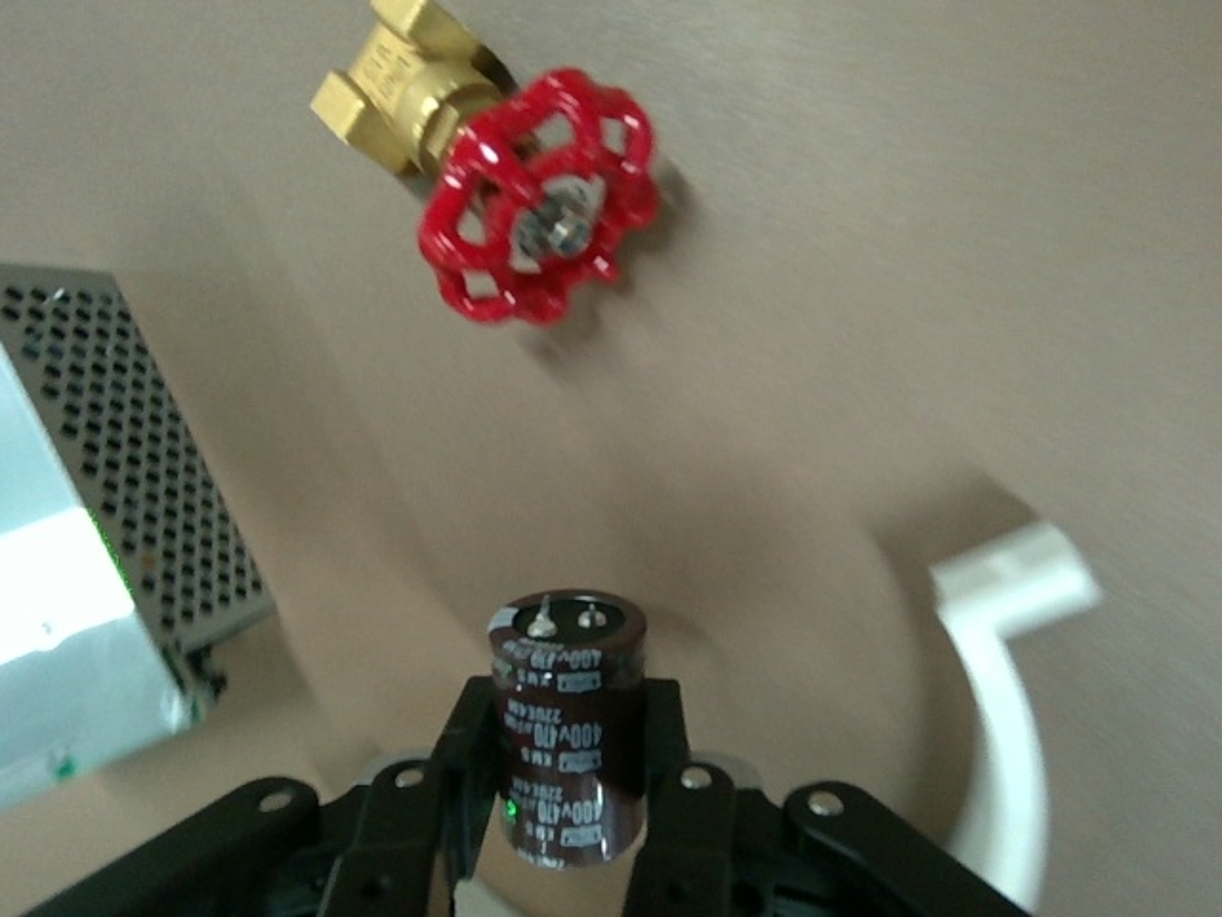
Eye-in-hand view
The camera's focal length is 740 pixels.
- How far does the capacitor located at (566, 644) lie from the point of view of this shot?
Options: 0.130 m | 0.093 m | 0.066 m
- 0.130 m
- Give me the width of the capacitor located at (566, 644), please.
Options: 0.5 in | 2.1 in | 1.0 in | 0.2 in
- 1.0 in
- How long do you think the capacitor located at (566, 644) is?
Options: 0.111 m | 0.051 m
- 0.051 m
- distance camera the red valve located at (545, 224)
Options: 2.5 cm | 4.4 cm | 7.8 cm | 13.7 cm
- 13.7 cm
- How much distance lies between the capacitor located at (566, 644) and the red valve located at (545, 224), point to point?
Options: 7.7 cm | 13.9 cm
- 7.7 cm
